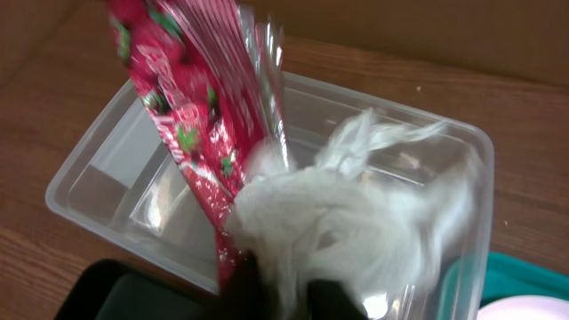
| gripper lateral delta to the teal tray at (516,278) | right 21.5 centimetres |
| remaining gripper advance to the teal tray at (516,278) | 11.9 centimetres |
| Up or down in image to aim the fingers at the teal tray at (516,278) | down |
